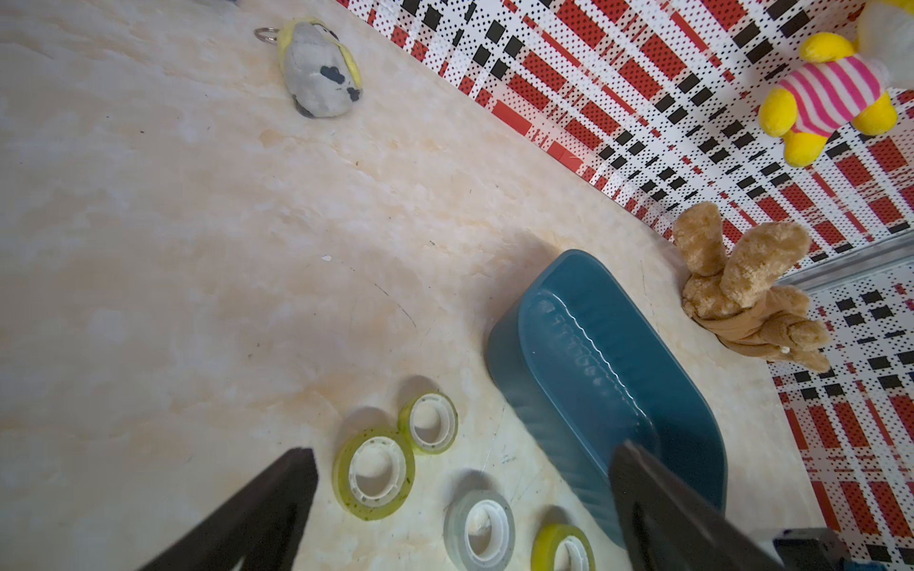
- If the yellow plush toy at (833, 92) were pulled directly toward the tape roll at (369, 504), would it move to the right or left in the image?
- Left
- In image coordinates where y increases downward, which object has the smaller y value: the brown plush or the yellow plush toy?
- The yellow plush toy
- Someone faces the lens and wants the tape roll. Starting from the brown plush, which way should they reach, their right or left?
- Right
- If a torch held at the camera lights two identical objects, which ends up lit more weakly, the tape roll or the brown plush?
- The brown plush
